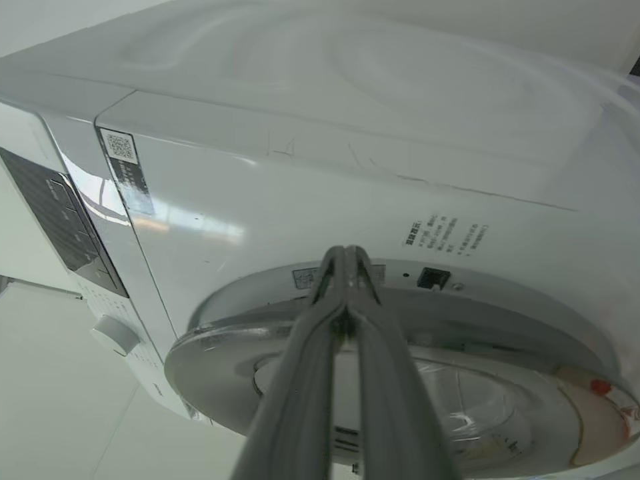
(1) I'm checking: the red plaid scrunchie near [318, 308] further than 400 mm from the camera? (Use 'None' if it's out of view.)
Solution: None
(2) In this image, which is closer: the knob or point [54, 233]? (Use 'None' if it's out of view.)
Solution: point [54, 233]
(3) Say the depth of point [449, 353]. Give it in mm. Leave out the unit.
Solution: 195
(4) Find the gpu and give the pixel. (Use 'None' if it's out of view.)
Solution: None
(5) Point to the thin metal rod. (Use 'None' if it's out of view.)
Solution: None
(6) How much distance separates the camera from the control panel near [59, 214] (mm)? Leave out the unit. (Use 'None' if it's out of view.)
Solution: 274
